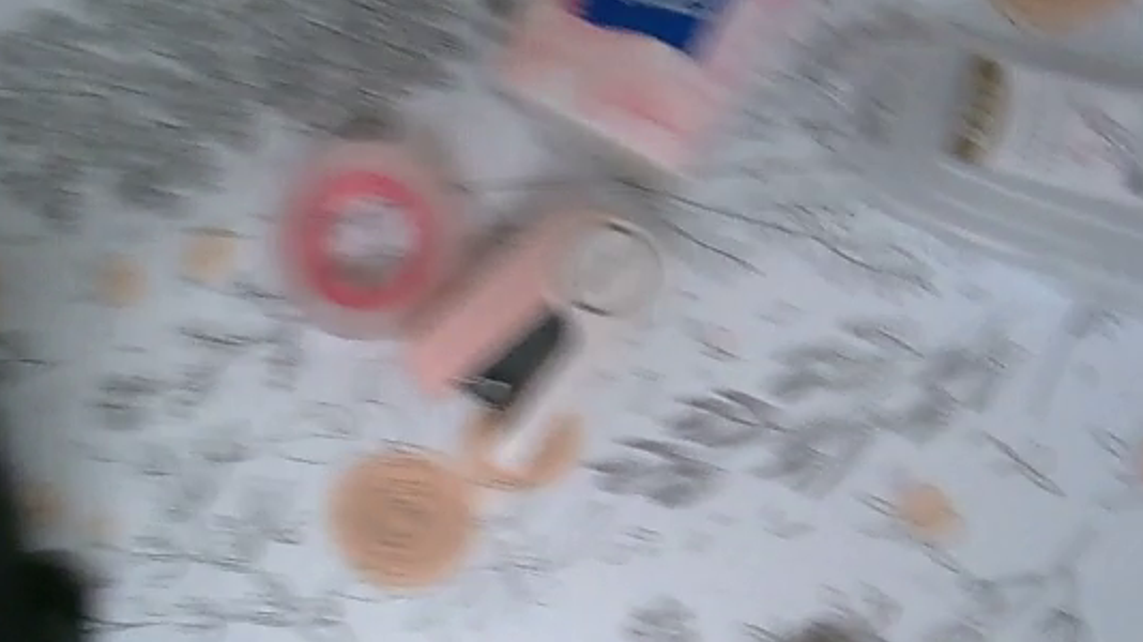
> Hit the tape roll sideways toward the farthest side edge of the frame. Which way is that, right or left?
Right.
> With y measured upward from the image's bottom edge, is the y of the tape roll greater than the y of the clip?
Yes.
